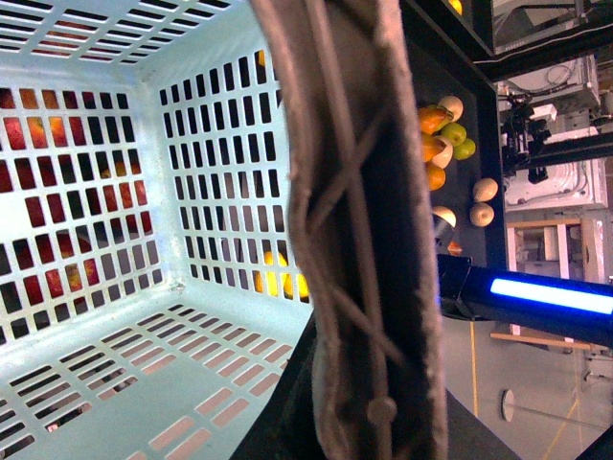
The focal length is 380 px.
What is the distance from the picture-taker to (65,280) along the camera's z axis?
282mm

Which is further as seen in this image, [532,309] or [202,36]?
[532,309]

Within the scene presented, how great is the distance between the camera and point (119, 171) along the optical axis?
12.38 inches

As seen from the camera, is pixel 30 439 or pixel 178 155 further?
pixel 178 155

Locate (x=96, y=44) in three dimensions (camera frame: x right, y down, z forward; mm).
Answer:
(-139, -126, 250)

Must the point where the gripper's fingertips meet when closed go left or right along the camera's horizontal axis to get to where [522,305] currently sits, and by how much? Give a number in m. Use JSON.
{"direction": "right", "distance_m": 0.201}

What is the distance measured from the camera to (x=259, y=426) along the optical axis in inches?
2.77

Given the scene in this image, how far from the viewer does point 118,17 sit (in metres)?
0.220

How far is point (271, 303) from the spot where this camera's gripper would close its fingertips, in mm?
208

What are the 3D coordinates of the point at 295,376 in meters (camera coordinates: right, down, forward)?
(-0.002, 0.029, 0.078)

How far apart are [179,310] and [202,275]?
0.037 m

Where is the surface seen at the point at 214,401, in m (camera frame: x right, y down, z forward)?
(-0.055, 0.100, 0.230)

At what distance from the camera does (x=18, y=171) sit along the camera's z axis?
10.32 inches

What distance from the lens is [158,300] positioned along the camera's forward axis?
33.5 cm

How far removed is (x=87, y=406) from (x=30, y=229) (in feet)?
0.421

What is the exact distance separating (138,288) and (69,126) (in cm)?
13.7

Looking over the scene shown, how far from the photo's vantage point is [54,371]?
0.261m

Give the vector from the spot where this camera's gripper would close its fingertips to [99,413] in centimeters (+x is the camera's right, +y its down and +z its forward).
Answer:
(-13.1, 8.4, 12.3)

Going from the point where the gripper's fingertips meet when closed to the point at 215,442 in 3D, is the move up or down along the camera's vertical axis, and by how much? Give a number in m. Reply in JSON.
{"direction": "down", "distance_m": 0.088}

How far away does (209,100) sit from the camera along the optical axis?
0.291 metres

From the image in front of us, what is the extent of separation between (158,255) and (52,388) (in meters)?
0.127

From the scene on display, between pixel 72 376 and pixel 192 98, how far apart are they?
0.719 feet

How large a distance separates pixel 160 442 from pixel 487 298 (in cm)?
32.8

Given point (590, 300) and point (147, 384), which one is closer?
point (147, 384)

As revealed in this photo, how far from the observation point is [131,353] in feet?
0.918
